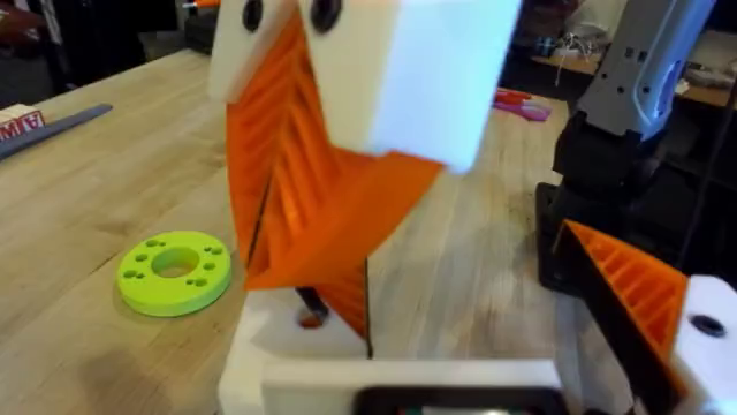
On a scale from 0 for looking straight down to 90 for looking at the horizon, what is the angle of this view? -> 55 degrees
